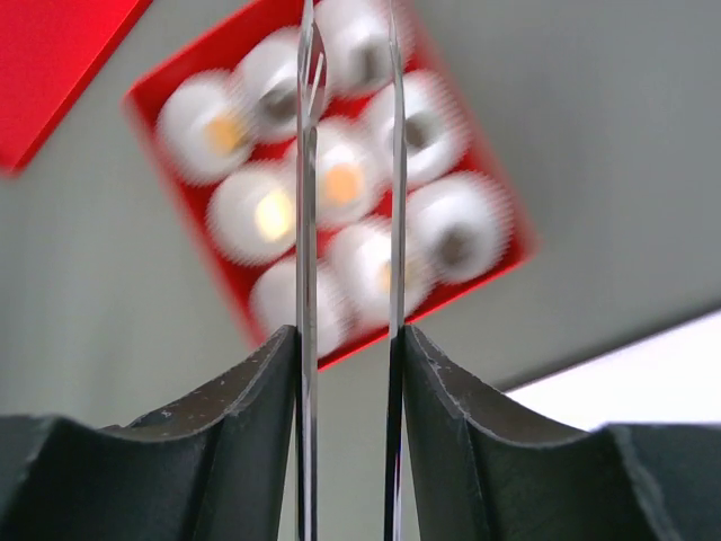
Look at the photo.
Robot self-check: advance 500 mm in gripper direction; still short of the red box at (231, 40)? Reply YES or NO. NO.
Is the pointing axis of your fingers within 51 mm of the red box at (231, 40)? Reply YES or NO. NO.
